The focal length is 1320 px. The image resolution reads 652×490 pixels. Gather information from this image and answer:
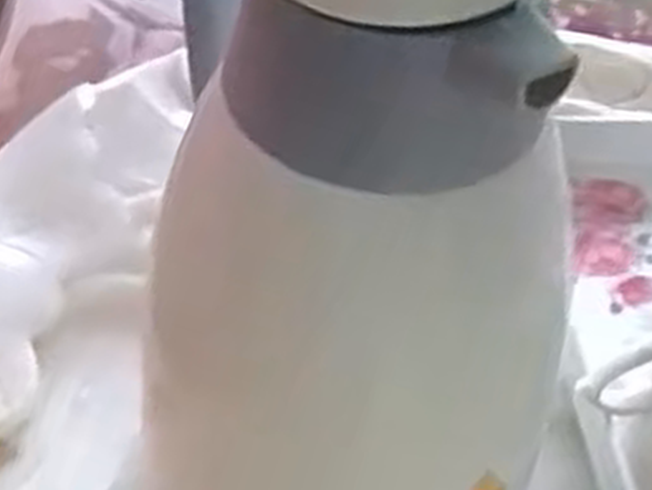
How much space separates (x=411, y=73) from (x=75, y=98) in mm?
390

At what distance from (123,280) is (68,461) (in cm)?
9.9

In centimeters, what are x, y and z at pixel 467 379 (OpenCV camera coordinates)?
(4.8, 4.6, 46.6)

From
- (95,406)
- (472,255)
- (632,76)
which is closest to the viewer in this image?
(472,255)

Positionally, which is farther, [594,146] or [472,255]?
[594,146]

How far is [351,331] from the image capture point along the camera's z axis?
0.466m

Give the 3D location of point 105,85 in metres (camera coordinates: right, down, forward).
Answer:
(-0.119, -0.086, 0.697)

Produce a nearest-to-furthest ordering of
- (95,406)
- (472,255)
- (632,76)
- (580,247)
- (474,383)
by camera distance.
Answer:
(472,255)
(474,383)
(95,406)
(580,247)
(632,76)

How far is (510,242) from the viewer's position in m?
0.416

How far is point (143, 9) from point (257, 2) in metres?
0.475

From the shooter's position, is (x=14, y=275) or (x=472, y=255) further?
(x=14, y=275)

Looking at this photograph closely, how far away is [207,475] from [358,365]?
72mm

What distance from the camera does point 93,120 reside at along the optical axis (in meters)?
0.678

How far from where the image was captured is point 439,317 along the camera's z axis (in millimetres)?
449

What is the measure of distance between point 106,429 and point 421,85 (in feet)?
0.846

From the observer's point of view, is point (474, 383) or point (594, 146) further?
point (594, 146)

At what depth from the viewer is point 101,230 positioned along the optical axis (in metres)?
0.614

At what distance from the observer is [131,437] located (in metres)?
0.533

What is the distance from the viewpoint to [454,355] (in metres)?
0.459

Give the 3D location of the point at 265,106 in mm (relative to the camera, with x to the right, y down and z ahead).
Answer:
(-17, -39, 368)

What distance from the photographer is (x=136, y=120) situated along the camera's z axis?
0.678 meters

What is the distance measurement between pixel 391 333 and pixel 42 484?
0.163 meters

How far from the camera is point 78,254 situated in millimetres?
603
